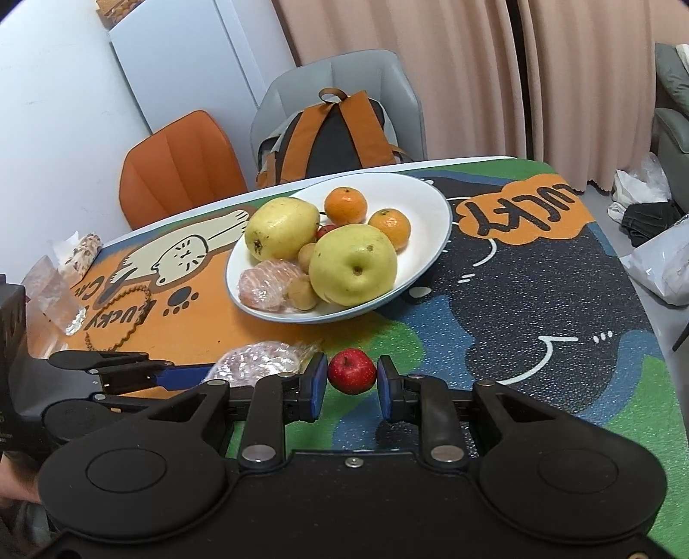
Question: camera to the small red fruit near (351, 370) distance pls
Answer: roughly 0.128 m

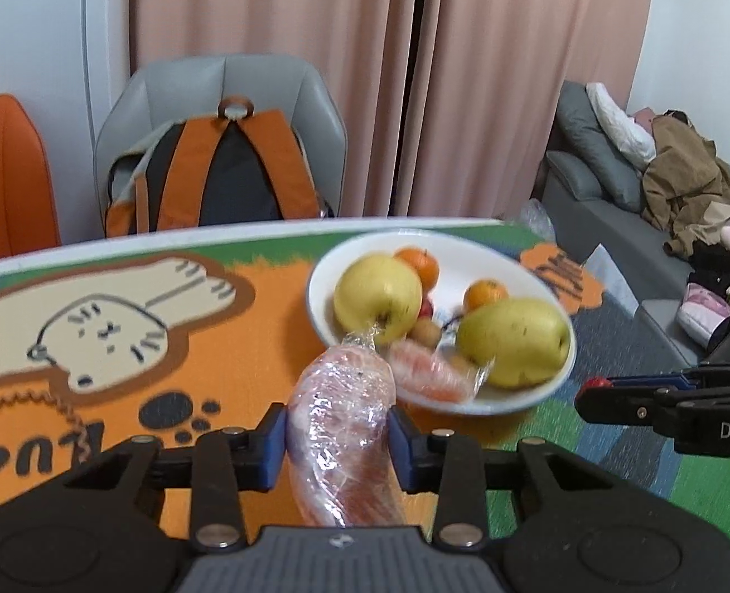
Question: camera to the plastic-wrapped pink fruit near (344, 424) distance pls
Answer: roughly 0.141 m

